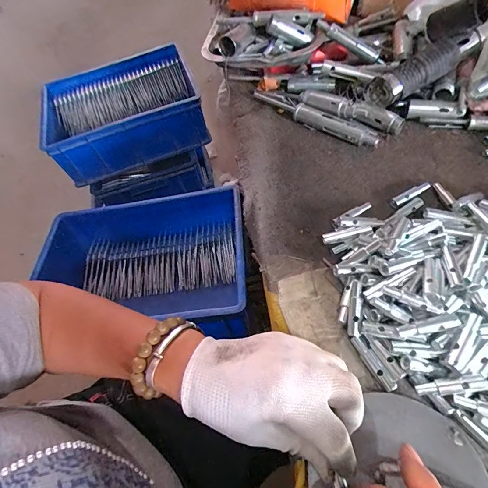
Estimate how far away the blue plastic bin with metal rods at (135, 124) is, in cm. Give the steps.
Edges: (40, 148), (199, 95)
Physical span ≈ 45.5 cm
Apparent span = √((199 − 40)² + (148 − 95)²) = 168 px
Focal length ≈ 330 px
Depth = focal length × physical span / apparent span = 330 × 45.5 / 168 = 89.4 cm
